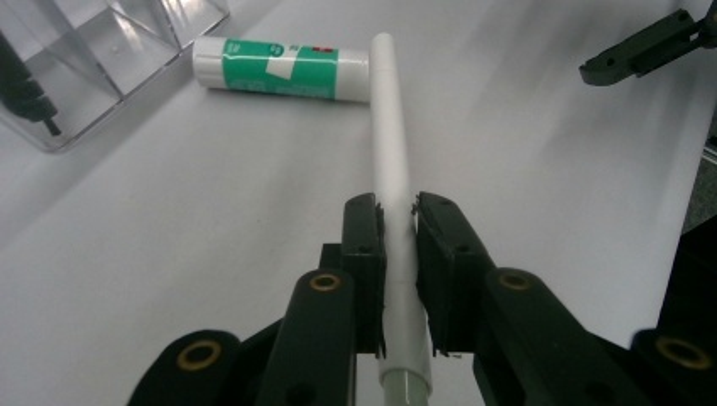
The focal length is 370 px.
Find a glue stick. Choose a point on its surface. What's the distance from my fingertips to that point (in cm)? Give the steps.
Where the fingertips would meet: at (390, 227), depth ≈ 11.4 cm
Glue stick: at (274, 68), depth ≈ 18.1 cm
Ahead = object depth - fingertip depth = 18.1 - 11.4 = 6.7 cm
Right of the fingertips ≈ -5.1 cm
Down from the fingertips ≈ -7.4 cm
Straight-line distance = sqrt(ahead^2 + right^2 + down^2) = sqrt(6.7^2 + (-5.1)^2 + (-7.4)^2) = 11.2 cm
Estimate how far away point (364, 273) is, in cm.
7.6
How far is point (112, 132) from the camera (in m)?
0.183
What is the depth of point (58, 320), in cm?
14.7
